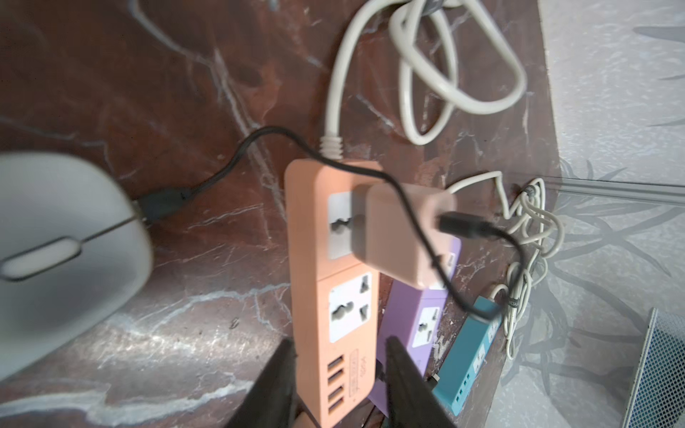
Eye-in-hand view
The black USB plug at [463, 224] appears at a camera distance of 9.3 centimetres.
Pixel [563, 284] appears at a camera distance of 67.1 centimetres.
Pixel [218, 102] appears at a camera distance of 10.9 centimetres.
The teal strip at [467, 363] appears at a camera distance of 33.3 centimetres.
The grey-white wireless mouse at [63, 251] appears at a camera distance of 7.0 centimetres.
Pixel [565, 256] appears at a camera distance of 68.6 centimetres.
